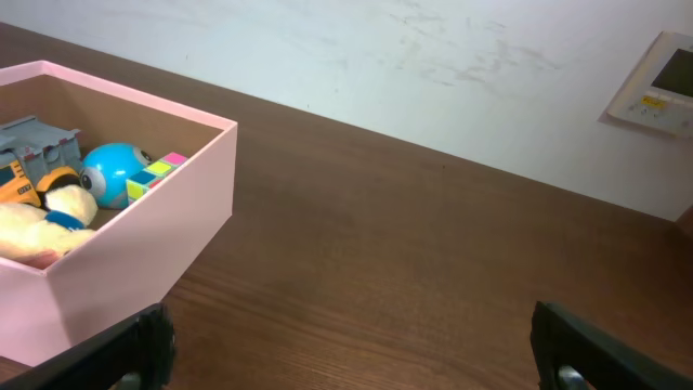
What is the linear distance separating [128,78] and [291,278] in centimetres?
46.8

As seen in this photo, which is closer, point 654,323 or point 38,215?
point 38,215

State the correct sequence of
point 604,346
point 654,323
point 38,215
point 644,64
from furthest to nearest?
point 644,64, point 654,323, point 38,215, point 604,346

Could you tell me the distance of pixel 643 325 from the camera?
37.6 cm

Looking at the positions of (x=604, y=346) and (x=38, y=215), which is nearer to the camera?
(x=604, y=346)

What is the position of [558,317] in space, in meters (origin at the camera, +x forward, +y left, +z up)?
(0.083, -0.051, -0.029)

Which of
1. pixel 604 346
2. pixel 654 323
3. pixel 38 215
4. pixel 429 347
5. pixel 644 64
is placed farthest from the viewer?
pixel 644 64

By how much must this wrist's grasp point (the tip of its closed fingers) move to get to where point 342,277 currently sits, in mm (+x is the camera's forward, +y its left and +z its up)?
(232, 0, -43)

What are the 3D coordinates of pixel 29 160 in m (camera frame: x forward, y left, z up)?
(0.262, 0.236, 0.025)

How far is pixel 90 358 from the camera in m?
0.065

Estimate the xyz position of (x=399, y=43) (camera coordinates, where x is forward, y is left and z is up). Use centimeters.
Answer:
(54.5, -8.6, 23.3)

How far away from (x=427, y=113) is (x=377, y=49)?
0.439ft

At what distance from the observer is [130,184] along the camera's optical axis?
27.6 centimetres

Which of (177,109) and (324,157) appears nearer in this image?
(177,109)

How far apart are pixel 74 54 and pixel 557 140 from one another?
32.36 inches

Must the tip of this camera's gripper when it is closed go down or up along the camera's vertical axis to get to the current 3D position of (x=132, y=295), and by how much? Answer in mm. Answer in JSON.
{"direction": "down", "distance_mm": 29}

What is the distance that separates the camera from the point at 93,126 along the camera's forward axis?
330 mm

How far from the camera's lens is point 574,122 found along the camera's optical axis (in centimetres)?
56.7

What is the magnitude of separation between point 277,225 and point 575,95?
504mm

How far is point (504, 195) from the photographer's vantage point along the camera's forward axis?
54.4 cm

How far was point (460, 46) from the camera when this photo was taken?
1.749 ft

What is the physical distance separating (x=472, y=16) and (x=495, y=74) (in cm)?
9.4

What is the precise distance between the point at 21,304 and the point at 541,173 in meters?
0.687

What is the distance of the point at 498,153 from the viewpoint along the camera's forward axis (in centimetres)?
61.3

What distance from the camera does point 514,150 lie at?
23.86 inches

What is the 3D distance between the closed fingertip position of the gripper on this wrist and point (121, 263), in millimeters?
164

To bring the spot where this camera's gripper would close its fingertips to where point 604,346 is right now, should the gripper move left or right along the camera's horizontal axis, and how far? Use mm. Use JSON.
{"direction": "right", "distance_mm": 52}
